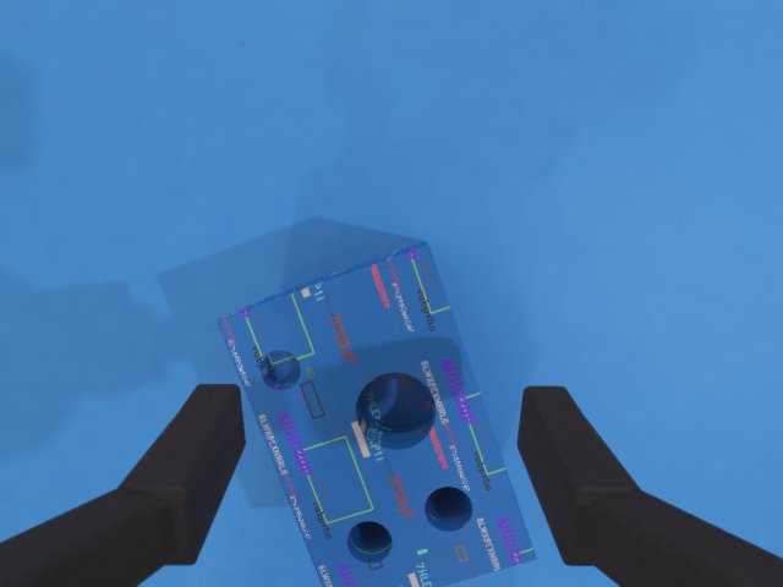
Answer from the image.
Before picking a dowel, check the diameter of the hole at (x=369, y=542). 14 mm
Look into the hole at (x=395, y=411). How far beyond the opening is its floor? 18 mm
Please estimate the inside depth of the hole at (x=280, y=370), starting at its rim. 6 mm
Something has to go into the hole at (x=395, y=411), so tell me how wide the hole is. 23 mm
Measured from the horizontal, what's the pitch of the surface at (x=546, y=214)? 0°
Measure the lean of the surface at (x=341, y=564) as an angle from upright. 90°
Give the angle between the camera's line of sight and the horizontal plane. 82°
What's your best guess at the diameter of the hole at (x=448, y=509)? 14 mm
